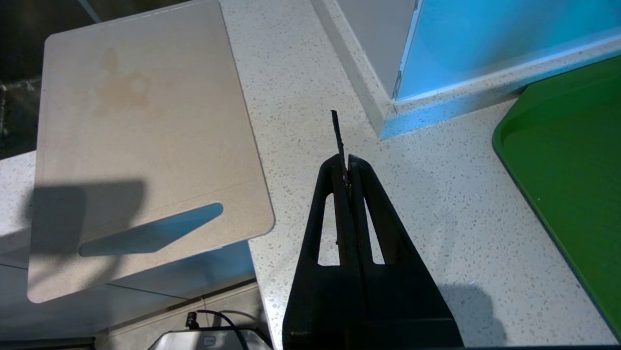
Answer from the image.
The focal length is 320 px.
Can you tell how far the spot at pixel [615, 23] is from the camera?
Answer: 35.2 centimeters
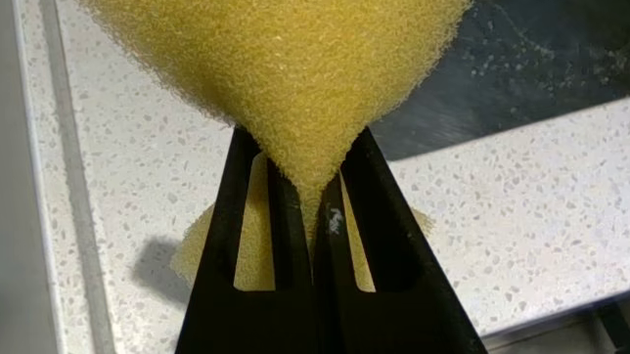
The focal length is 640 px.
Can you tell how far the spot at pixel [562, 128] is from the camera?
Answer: 38.3 centimeters
